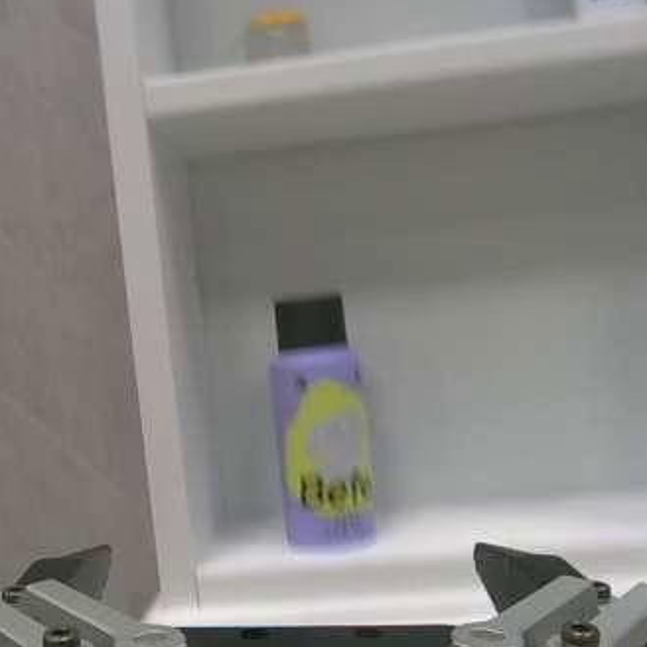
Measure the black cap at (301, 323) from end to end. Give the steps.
Actual span ≈ 3.5 cm
Opposite edges: (276, 326), (345, 318)
Span in the image = √((345 − 276)² + (326 − 318)²) = 69 px
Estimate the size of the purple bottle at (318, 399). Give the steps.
Actual span ≈ 12.4 cm
Opposite edges: (308, 298), (334, 545)
Span in the image = √((334 − 308)² + (545 − 298)²) = 248 px
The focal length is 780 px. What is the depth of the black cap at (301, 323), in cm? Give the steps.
Depth = focal length × actual span ÷ span in the image = 780 × 3.5 ÷ 69 = 39.6 cm
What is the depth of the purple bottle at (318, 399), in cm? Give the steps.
Depth = focal length × actual span ÷ span in the image = 780 × 12.4 ÷ 248 = 39.0 cm
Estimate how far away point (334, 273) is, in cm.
45.5
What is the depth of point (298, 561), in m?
0.371
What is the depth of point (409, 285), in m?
0.451
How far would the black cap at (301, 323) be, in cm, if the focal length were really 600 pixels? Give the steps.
Depth = focal length × actual span ÷ span in the image = 600 × 3.5 ÷ 69 = 30.4 cm
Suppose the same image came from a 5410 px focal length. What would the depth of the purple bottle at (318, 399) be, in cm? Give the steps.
Depth = focal length × actual span ÷ span in the image = 5410 × 12.4 ÷ 248 = 270.5 cm
